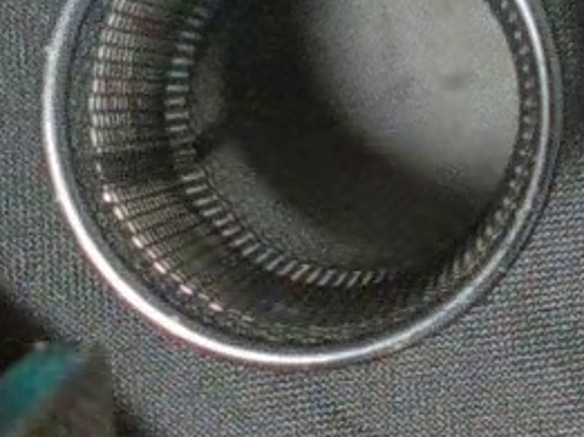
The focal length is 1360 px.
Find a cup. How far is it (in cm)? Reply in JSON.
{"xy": [303, 108], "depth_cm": 31.6}
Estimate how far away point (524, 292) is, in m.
0.317
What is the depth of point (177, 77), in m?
0.304
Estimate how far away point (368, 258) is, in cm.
31.6
